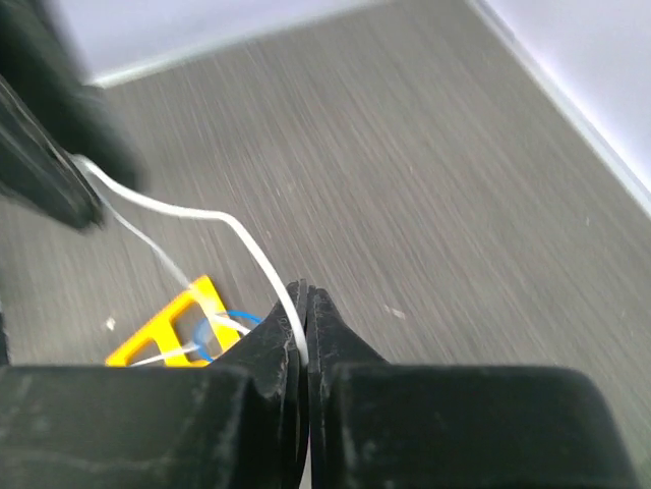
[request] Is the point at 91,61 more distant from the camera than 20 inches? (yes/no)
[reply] yes
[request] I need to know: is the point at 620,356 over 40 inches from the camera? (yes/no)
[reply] no
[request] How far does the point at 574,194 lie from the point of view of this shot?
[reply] ~20.8 inches
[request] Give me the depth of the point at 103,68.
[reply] ~25.1 inches
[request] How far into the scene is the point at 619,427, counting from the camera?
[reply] ~16.6 inches
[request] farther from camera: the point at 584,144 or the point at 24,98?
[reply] the point at 584,144
